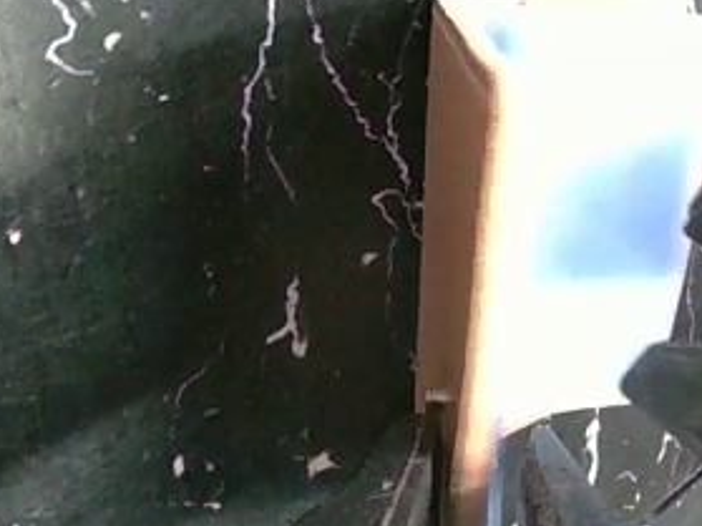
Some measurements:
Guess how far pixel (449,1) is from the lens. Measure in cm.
17.0
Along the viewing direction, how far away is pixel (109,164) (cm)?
14.5
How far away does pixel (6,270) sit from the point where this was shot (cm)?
14.0
